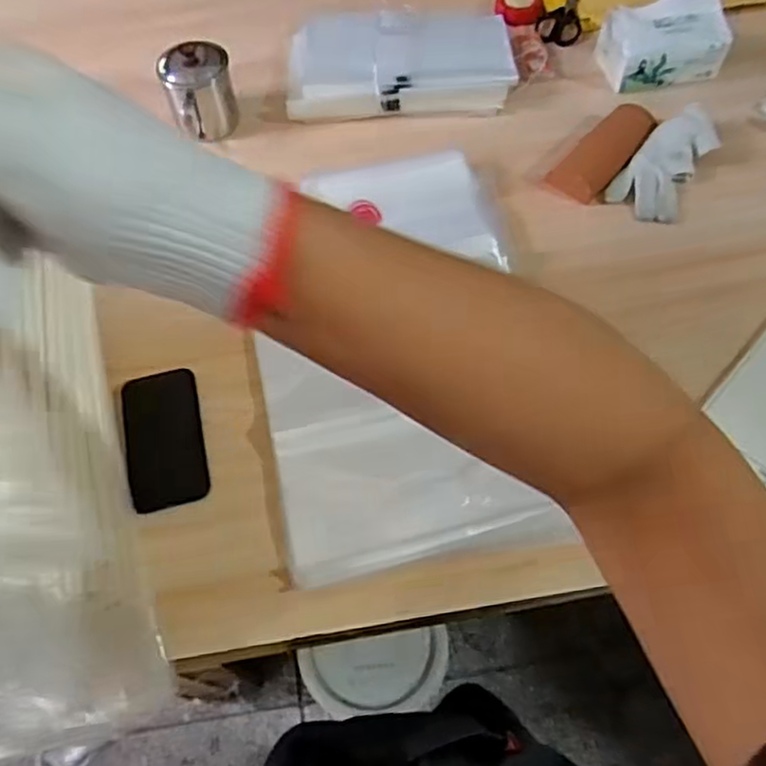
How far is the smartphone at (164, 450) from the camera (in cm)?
70.6
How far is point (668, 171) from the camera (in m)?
0.831
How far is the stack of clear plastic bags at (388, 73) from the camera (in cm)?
92.7
